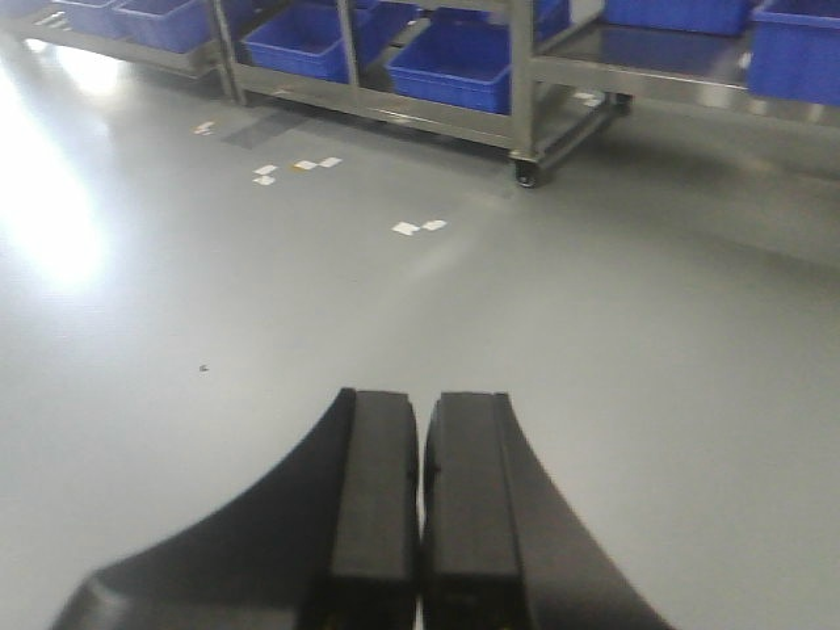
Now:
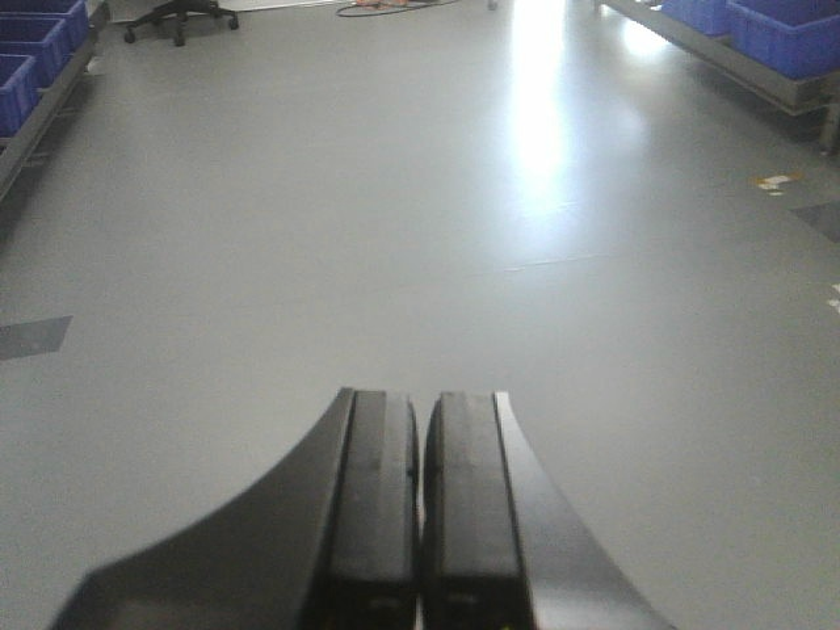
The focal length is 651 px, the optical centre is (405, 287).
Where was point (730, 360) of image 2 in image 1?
[553, 268]
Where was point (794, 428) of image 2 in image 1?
[608, 307]
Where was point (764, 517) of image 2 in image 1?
[594, 372]
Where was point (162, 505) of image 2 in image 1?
[57, 477]
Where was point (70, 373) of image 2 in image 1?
out of view
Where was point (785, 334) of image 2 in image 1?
[592, 243]
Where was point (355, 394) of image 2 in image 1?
on the gripper
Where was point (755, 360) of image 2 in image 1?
[572, 265]
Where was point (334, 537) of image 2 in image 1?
on the gripper
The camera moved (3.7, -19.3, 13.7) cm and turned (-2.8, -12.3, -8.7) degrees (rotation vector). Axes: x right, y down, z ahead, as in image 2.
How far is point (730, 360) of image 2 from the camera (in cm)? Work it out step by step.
Same point in image 1: (553, 268)
Lens distortion: small
With the camera's turn undone = (553, 268) rotated by (2.8, 12.3, 8.7) degrees = (714, 269)
Disparity in y = 269 − 360 = -91 px
Pixels from centre = 269 − 287 = -18 px
Depth = (focal length × move down − pixels from centre × move ahead) ÷ disparity = (651 × (-19.3) − (-18) × 13.7) ÷ (-91) = (-12564.3 − (-246.6)) ÷ (-91) = -12317.7 ÷ (-91) = 135.4 cm
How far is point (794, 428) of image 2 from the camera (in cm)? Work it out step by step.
Same point in image 1: (608, 307)
Lens distortion: small
With the camera's turn undone = (608, 307) rotated by (2.8, 12.3, 8.7) degrees = (770, 320)
Disparity in y = 320 − 428 = -108 px
Pixels from centre = 320 − 287 = 33 px
Depth = (focal length × move down − pixels from centre × move ahead) ÷ disparity = (651 × (-19.3) − 33 × 13.7) ÷ (-108) = (-12564.3 − 452.1) ÷ (-108) = -13016.4 ÷ (-108) = 120.5 cm
